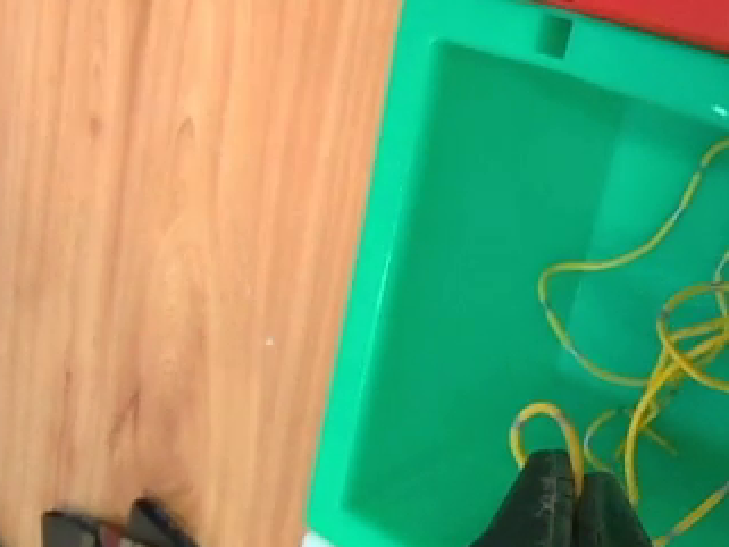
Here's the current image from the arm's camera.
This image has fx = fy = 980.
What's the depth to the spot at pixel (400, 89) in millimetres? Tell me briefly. About 192 mm.
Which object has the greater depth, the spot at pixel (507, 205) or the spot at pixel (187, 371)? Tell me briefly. That would be the spot at pixel (187, 371).
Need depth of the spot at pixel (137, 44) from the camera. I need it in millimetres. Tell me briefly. Looks like 374 mm.
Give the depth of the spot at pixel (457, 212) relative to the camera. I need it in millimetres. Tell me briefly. It's about 206 mm away.
